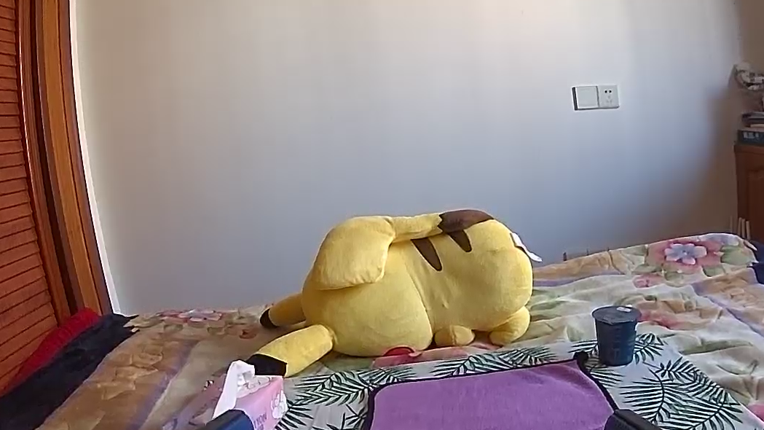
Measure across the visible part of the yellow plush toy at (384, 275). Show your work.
Physical span ≈ 21.1 cm
Endpoints: (376, 216), (395, 347)
Span in pixels = sqrt((395 - 376)^2 + (347 - 216)^2) = 132 px
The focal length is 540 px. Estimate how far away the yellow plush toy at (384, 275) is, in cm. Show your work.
Depth = focal length * physical span / span in pixels = 540 * 21.1 / 132 = 86.3 cm
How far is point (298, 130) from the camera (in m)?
1.74
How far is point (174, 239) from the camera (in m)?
1.82
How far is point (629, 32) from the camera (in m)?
1.69
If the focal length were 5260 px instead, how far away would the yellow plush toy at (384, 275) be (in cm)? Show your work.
Depth = focal length * physical span / span in pixels = 5260 * 21.1 / 132 = 840.8 cm
